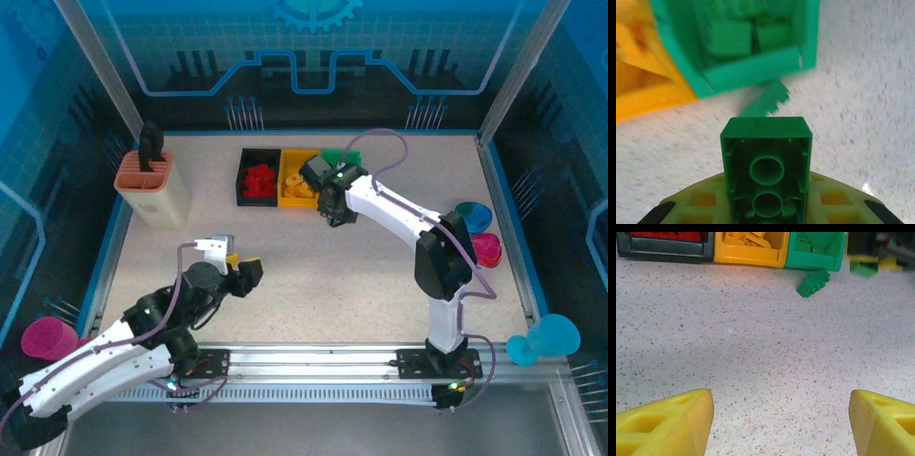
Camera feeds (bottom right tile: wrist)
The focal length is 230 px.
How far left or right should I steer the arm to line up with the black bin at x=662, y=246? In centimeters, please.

Just about 16.3 centimeters left.

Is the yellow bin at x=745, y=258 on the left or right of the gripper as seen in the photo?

Left, no doubt.

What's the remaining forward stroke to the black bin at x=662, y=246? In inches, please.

Approximately 9.9 inches.

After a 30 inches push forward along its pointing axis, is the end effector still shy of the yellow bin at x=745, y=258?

no

